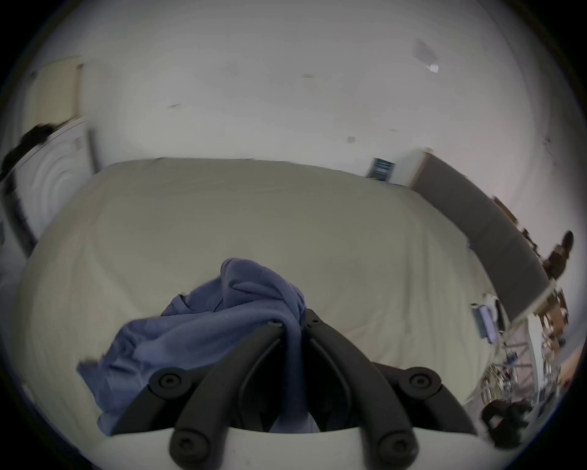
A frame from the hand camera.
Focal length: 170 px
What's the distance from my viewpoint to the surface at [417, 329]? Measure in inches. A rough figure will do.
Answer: 13 in
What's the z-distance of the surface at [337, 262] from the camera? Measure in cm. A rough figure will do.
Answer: 44 cm
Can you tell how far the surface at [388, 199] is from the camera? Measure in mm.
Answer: 844 mm
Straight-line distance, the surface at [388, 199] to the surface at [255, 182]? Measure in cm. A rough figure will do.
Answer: 69 cm
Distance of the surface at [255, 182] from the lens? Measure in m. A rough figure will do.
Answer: 0.67 m
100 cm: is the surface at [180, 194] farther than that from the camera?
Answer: no
